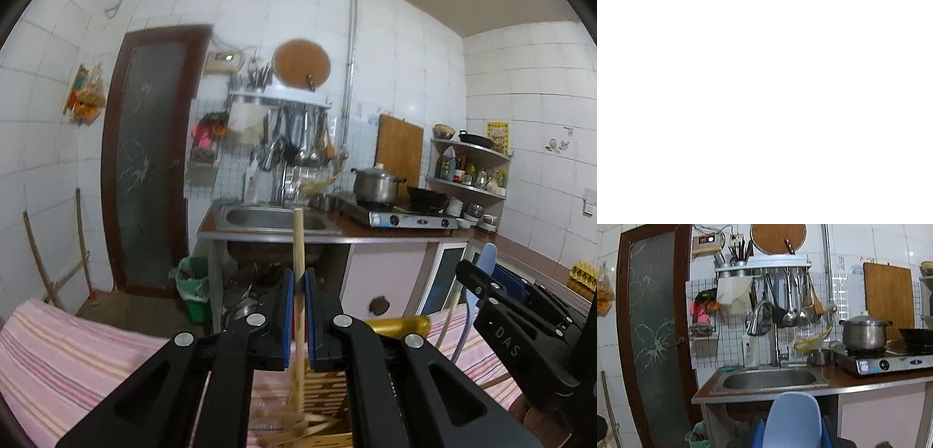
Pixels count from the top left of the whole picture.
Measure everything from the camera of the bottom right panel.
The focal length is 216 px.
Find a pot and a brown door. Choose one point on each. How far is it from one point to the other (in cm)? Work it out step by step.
Pot: pixel (865, 334), depth ≈ 103.9 cm
Brown door: pixel (653, 332), depth ≈ 129.7 cm
Difference in the image plane ≈ 135.2 cm
Depth difference = 129.7 − 103.9 = 25.8 cm
Straight-line distance = √(difference in the image plane² + depth difference²) = √(135.2² + 25.8²) = 137.6 cm
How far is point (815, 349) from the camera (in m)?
1.373
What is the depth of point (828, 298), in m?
1.342
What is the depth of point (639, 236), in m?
1.110
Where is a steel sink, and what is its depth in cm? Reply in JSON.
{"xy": [768, 379], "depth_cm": 105.9}
